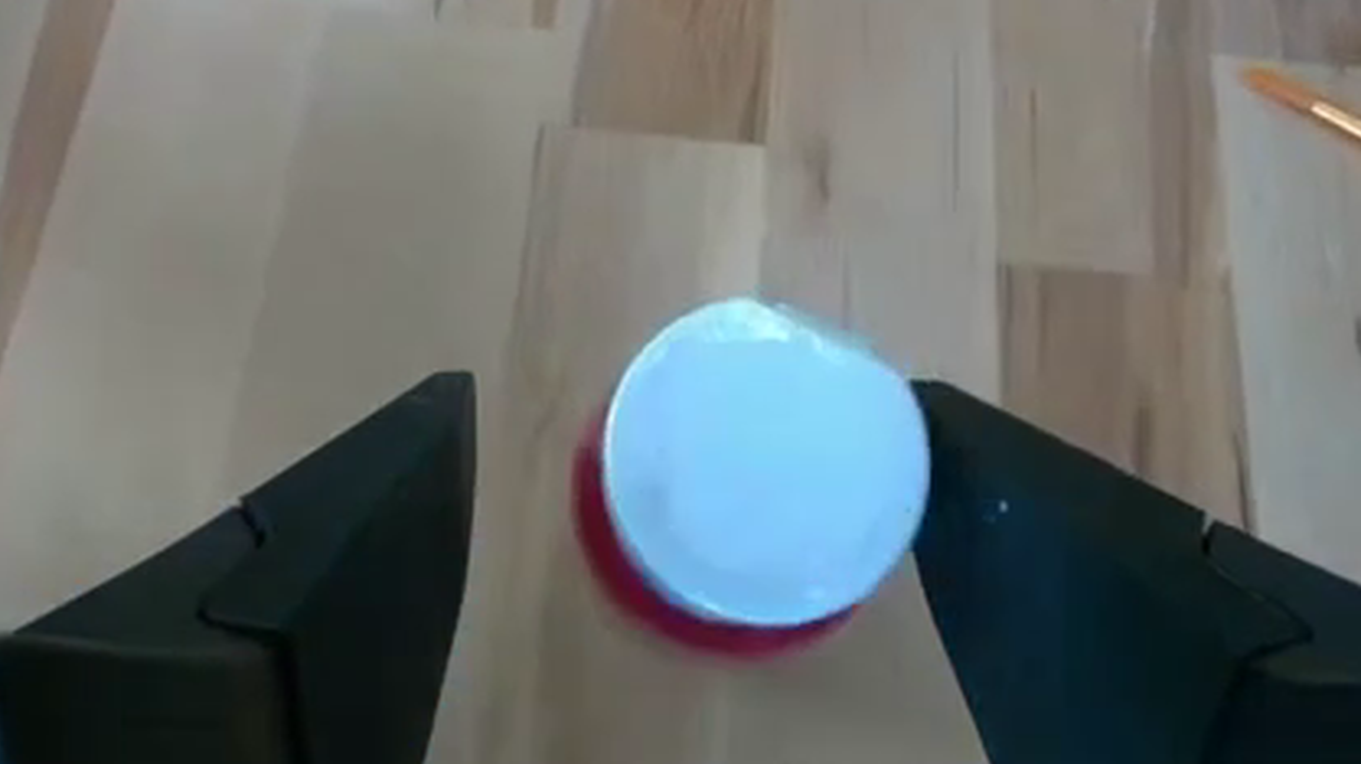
To grasp the red bottle, what opening width is needed in centimetres? Round it. Tell me briefly.
That'd be about 3 cm.
